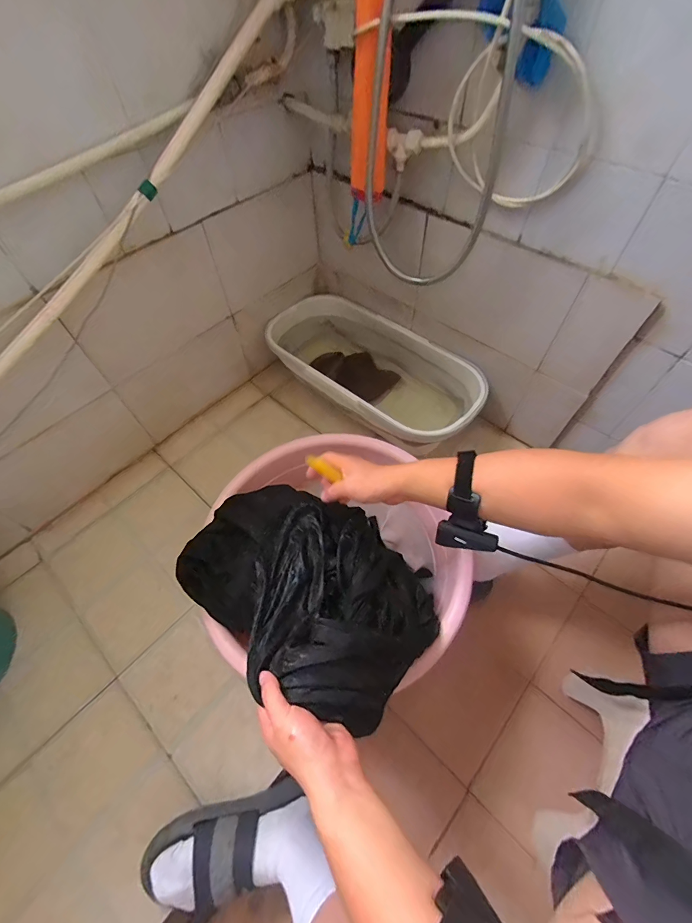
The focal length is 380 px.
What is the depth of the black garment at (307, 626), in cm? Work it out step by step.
Edge pixels: (215, 511), (394, 692)
Physical size: about 33.3 cm
Apparent size = sqrt((394 - 215)^2 + (692 - 511)^2) = 255 px
Depth = focal length * physical size / apparent size = 380 * 33.3 / 255 = 49.6 cm
